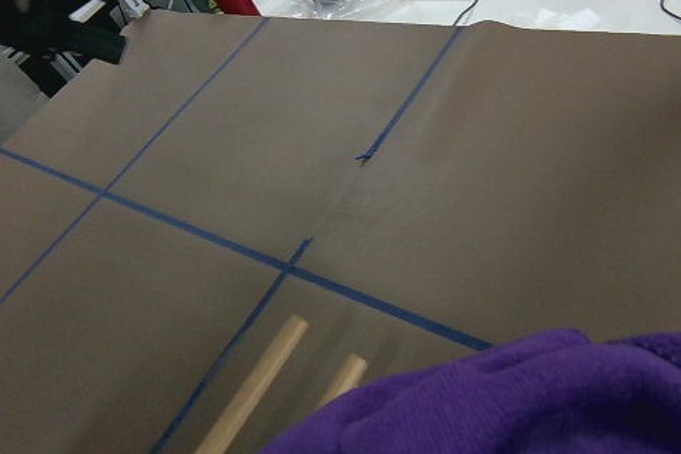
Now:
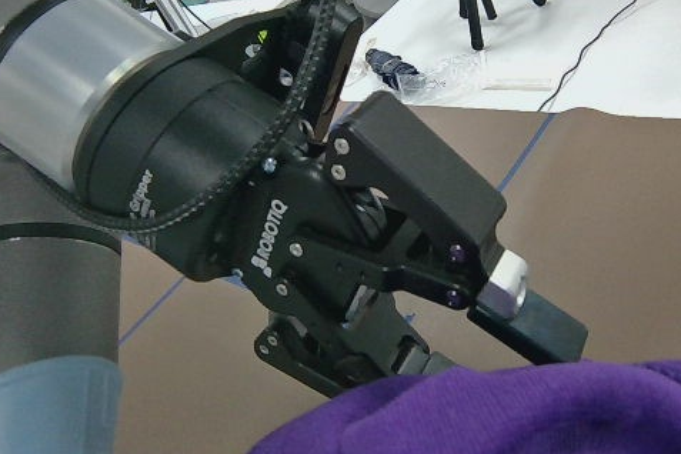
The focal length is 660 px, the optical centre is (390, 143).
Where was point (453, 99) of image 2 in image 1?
[371, 11]
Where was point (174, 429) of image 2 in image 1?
[76, 362]
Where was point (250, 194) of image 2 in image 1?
moved
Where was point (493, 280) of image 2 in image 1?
moved
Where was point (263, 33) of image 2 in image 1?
moved
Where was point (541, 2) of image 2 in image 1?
out of view
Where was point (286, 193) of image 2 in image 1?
moved
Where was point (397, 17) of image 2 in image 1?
out of view
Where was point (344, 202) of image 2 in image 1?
moved
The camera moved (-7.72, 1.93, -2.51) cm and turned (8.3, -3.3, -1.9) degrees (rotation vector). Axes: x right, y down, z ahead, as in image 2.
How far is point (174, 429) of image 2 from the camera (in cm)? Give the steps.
In image 1: (76, 362)
Lens distortion: small
Without the rotation = (76, 362) rotated by (-8.3, 3.3, 1.9) degrees = (96, 456)
Shift in x = 96 − 174 = -78 px
Pixels from centre = 96 − 390 = -294 px
Depth = (focal length × move right − pixels from centre × move ahead) ÷ shift = (660 × (-7.72) − (-294) × (-2.51)) ÷ (-78) = (-5095.2 − 737.94) ÷ (-78) = -5833.14 ÷ (-78) = 74.8 cm
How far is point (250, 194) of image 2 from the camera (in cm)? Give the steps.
In image 1: it moved, so can't triangulate
Depth by eye ≈ 25.7 cm
